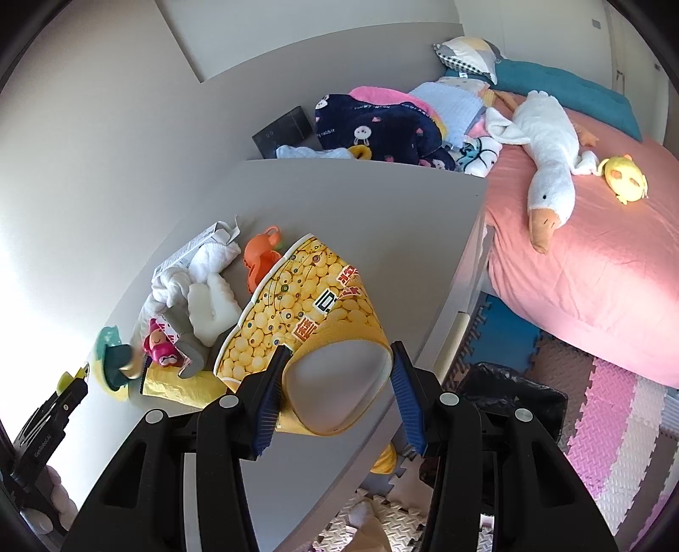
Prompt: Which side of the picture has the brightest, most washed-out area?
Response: The left side is brightest, where the pale wall is washed out by light.

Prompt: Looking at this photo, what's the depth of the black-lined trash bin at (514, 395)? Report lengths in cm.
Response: Approximately 60.9 cm.

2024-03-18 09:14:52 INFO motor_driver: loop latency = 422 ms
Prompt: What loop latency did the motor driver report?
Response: 422 ms

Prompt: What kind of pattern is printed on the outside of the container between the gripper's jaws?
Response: It is covered in a print of many round yellow kernel-like pieces.

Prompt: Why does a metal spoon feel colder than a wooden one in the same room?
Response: Metal conducts heat away from your hand faster than wood does.

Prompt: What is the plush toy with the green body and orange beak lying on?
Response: The plush's body is white, not green; it's on the bed.

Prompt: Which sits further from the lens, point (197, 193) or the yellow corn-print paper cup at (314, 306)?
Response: Point (197, 193), by depth.

